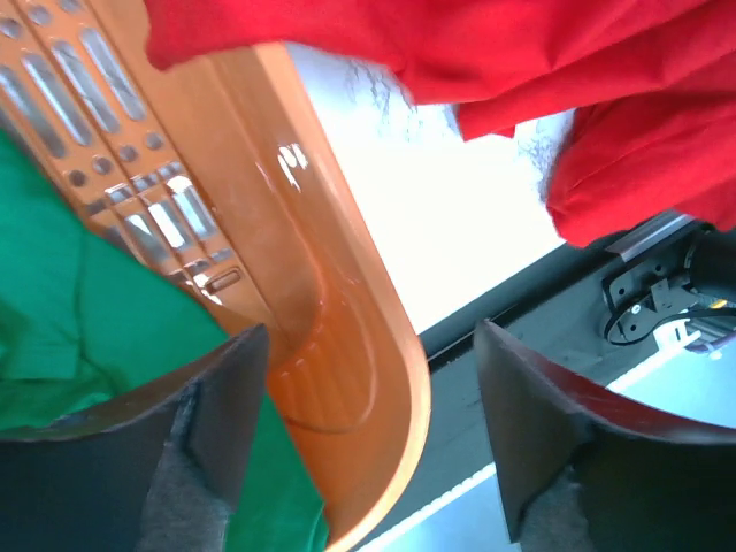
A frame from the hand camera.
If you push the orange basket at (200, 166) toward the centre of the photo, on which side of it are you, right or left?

left

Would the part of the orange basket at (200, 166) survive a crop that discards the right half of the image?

yes

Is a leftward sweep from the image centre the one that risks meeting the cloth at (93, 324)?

yes

